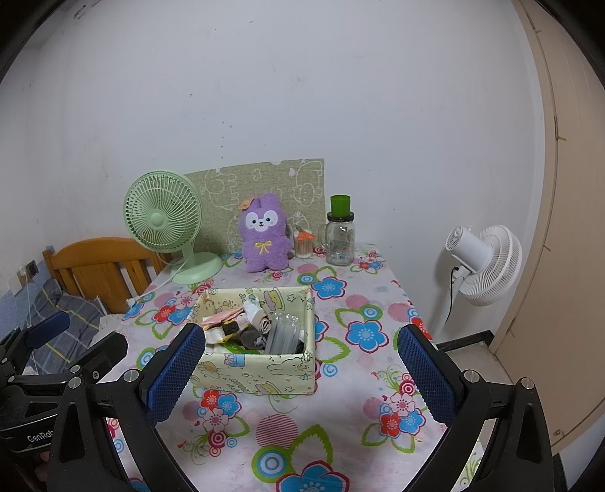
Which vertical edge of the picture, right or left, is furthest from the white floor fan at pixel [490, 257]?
Left

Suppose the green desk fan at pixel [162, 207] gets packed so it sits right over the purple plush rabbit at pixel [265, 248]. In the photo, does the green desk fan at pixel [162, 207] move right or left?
Right

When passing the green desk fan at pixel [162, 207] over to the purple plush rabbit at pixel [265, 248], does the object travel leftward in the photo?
No

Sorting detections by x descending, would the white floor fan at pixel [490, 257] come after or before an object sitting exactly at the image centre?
Before

